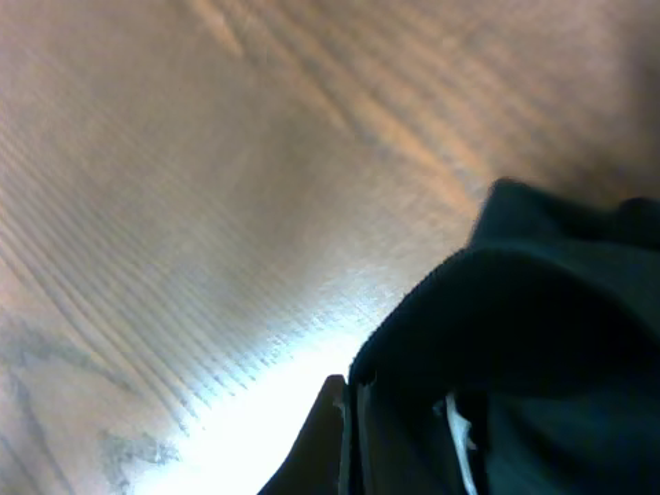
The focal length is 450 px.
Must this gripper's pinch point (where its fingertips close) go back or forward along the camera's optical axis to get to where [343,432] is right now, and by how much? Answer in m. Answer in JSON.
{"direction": "back", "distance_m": 0.023}

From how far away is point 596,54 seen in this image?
20.4 centimetres

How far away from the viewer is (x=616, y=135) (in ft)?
0.661

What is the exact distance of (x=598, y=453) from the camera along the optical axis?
20.9cm

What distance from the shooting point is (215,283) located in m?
0.242

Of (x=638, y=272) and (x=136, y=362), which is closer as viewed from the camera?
(x=638, y=272)

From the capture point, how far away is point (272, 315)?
0.235m

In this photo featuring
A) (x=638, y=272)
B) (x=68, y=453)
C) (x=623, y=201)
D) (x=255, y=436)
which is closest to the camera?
(x=638, y=272)

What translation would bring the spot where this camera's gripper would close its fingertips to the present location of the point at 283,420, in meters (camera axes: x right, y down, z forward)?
(-0.028, 0.055, 0.137)

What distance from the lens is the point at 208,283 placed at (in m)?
0.243

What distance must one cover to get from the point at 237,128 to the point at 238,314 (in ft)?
0.326

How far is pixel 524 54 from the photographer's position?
0.211m

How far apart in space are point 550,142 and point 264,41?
15.6 centimetres

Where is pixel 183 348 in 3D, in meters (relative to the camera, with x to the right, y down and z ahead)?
(-0.079, 0.055, 0.245)

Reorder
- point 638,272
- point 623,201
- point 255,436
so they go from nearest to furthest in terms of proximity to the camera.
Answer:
point 638,272 → point 623,201 → point 255,436

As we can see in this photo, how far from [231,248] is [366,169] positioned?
0.082 m

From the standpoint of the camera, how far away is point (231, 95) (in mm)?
244

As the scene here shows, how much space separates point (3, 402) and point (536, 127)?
332 mm

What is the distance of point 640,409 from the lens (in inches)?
8.04

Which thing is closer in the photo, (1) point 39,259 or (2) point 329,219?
(2) point 329,219

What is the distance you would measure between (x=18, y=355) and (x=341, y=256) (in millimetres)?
201

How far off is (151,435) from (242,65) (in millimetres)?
207

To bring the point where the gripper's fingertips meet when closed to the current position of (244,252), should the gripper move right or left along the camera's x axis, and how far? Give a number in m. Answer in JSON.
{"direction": "left", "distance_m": 0.050}

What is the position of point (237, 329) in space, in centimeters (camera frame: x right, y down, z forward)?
(-4.9, 4.3, 23.9)

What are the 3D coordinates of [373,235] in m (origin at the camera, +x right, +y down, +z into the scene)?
(0.022, -0.006, 0.224)

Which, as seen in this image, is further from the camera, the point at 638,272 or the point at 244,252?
the point at 244,252

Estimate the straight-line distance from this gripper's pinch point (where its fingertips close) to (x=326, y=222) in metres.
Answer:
0.143
